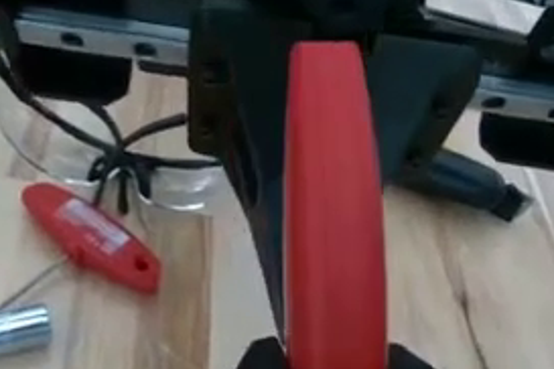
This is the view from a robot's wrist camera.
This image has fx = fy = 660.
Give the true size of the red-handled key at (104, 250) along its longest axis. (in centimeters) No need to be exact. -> I make the red-handled key at (104, 250) about 8 cm.
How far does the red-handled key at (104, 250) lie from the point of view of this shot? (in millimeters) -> About 296 mm.
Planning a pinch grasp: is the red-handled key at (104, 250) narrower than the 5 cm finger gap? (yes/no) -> Yes
